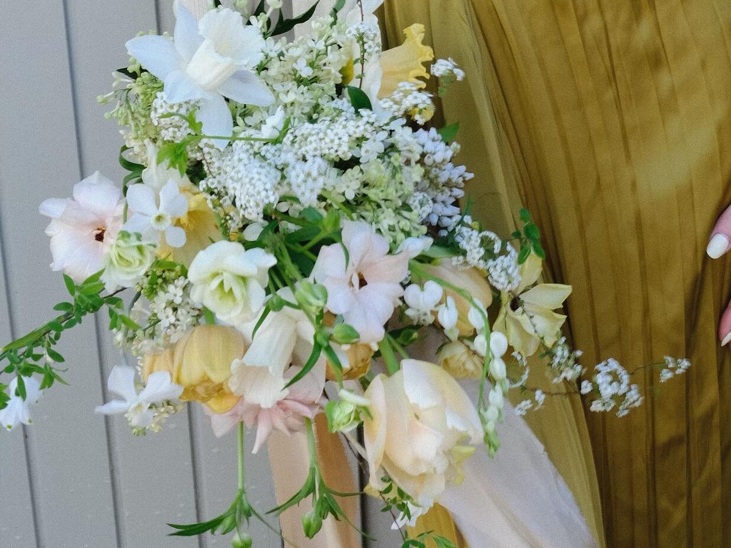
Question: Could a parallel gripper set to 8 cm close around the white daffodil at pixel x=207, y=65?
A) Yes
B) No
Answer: B

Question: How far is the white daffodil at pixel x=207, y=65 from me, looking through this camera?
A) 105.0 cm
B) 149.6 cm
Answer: A

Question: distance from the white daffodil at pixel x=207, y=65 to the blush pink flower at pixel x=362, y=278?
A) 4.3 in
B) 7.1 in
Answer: B

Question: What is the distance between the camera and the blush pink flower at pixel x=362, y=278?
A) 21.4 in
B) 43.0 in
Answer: B

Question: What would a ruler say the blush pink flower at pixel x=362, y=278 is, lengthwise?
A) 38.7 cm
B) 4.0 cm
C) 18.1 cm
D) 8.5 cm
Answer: D

